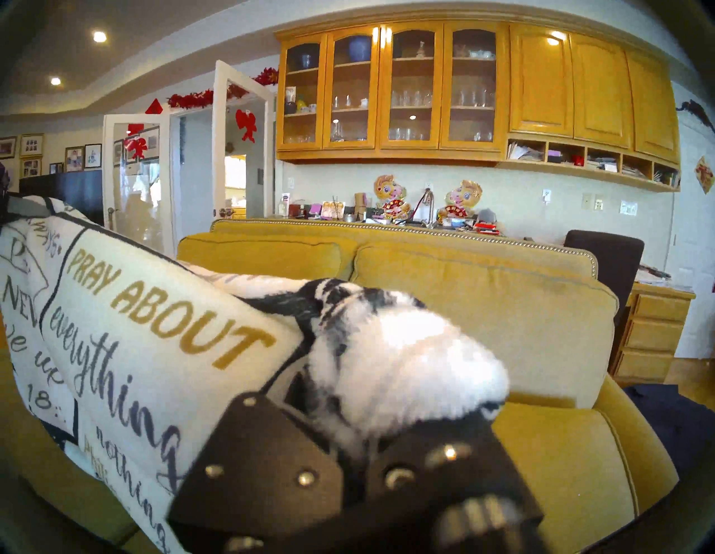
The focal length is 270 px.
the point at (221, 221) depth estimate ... 43.5 in
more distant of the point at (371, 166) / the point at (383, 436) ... the point at (371, 166)
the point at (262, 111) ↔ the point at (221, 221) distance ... 67.4 in
